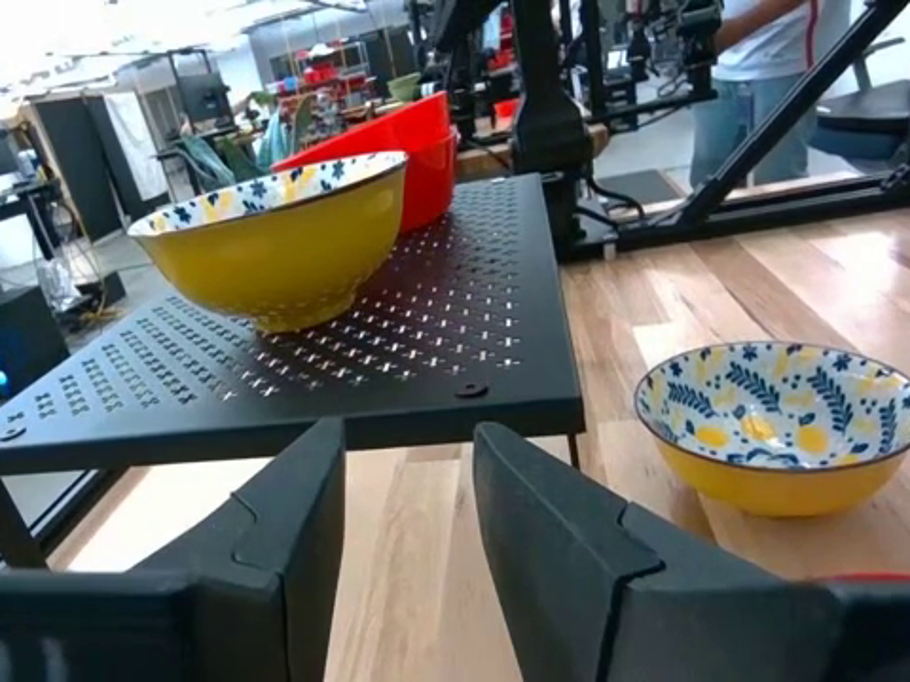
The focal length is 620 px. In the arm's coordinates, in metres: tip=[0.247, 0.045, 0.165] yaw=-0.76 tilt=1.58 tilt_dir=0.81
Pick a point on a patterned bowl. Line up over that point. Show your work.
Patterned bowl: pixel (787, 423)
Where the gripper would land: below the image
Gap right in the image ≈ 0.196 m
Gap up in the image ≈ 0.209 m
Image right, in the arm's axes = (cos(yaw), sin(yaw)) = (cos(-0.76), sin(-0.76)) = (0.725, -0.689)
Image up, in the arm's axes = (-sin(yaw), cos(yaw)) = (0.689, 0.725)
Move = gap right × image right + gap up × image up = 0.196 × (0.725, -0.689) + 0.209 × (0.689, 0.725) = (0.286, 0.016) m
New position = tip + move = (0.247, 0.045) + (0.286, 0.016) = (0.533, 0.061) m
Distance to move = √(0.286² + 0.016²) = 0.286 m
Lined up already (within 0.02 m)? 0.286 ≥ 0.02, so no
